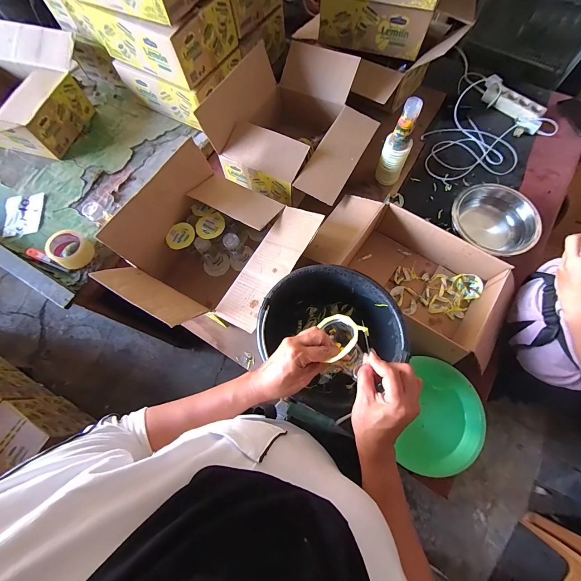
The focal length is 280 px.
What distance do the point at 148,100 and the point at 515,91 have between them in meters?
1.24

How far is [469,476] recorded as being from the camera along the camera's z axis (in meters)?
1.21

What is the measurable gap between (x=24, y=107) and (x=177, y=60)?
485mm

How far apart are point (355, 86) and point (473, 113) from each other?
47.9cm

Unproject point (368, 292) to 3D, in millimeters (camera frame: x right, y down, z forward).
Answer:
(158, 5, 571)

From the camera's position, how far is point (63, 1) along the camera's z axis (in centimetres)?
83.9

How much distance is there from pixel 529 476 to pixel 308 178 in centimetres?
153.5

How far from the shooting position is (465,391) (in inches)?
24.44

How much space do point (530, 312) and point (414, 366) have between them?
0.28m

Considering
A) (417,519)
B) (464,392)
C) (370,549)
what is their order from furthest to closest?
(417,519) → (464,392) → (370,549)

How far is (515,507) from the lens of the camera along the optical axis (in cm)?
117.4

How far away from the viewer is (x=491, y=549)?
1109 millimetres

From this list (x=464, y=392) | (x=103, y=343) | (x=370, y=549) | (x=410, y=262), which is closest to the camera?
(x=370, y=549)

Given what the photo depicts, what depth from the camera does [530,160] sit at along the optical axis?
2.956 feet

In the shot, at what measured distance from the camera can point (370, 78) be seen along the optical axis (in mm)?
820

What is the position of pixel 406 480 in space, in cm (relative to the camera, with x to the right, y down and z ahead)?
(50.0, 82.0, 121.6)

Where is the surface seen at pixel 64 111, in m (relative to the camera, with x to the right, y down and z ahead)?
(-0.701, -0.555, 0.873)

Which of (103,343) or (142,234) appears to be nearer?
(142,234)

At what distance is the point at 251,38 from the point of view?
0.89m

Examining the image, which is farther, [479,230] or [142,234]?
[479,230]

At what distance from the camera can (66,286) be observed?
76.2 cm

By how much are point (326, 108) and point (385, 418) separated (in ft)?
2.89

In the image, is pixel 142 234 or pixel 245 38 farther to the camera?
pixel 245 38
